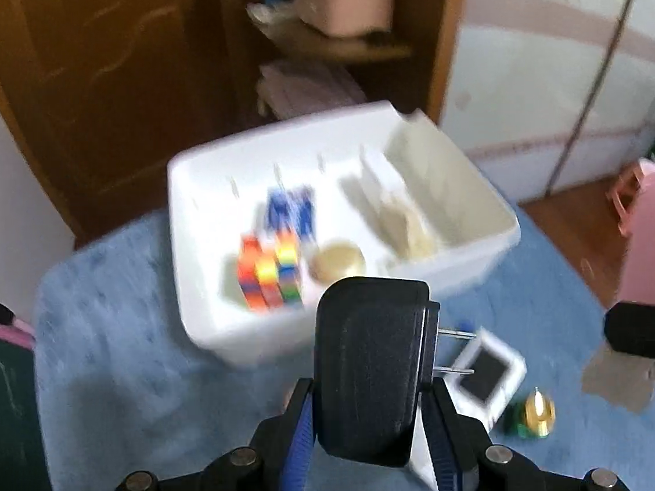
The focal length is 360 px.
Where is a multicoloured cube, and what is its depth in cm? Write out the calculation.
Pixel: (268, 274)
Endpoints: (237, 275), (299, 267)
Apparent size = √((299 − 237)² + (275 − 267)²) = 63 px
True size ≈ 5.5 cm
Depth = focal length × true size ÷ apparent size = 360 × 5.5 ÷ 63 = 31.4 cm
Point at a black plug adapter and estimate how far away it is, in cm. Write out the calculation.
Pixel: (374, 326)
Endpoints: (315, 365), (431, 376)
Apparent size = √((431 − 315)² + (376 − 365)²) = 117 px
True size ≈ 3.2 cm
Depth = focal length × true size ÷ apparent size = 360 × 3.2 ÷ 117 = 9.8 cm
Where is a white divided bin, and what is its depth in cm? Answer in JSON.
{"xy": [220, 182], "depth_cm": 38.6}
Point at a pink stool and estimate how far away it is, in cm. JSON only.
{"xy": [623, 192], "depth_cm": 142.0}
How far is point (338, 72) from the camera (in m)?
0.941
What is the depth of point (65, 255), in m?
0.986
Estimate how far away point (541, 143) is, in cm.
107.7
